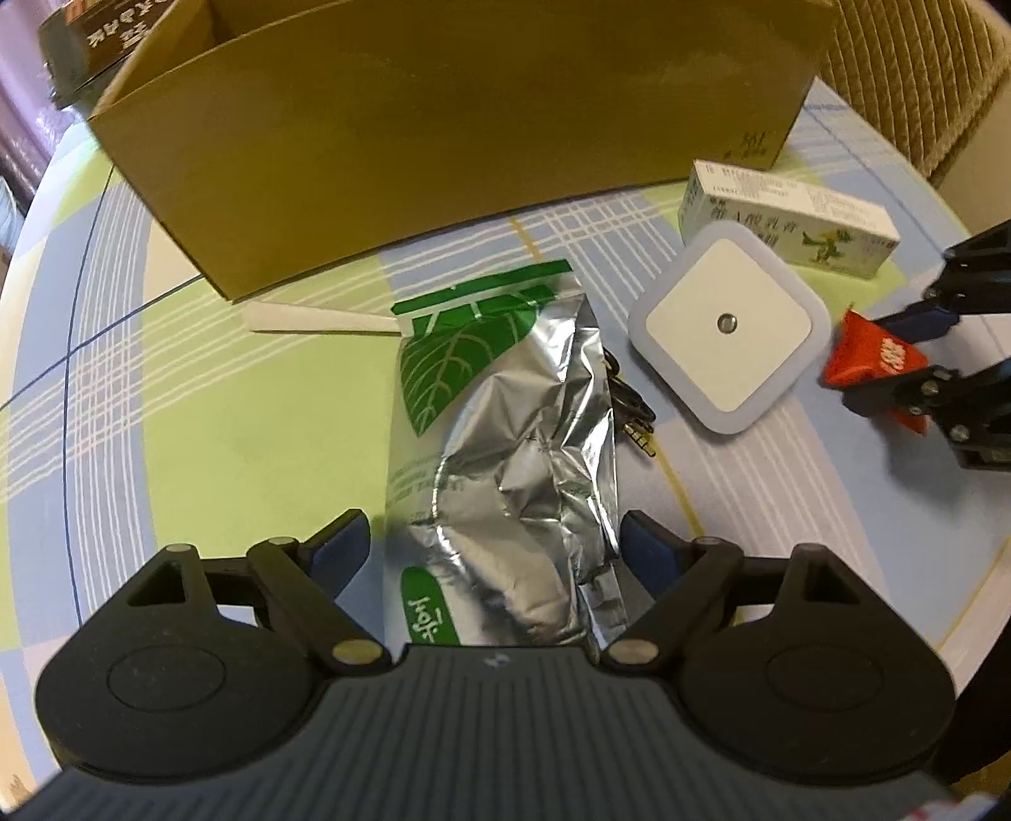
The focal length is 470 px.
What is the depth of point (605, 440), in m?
0.141
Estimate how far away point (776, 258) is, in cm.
14.2
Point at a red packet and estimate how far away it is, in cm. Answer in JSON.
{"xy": [869, 352], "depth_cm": 16.7}
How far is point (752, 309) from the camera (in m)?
0.149
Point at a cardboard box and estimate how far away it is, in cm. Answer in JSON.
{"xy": [289, 137], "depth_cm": 14.0}
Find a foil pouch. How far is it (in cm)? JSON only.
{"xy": [500, 485], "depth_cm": 12.8}
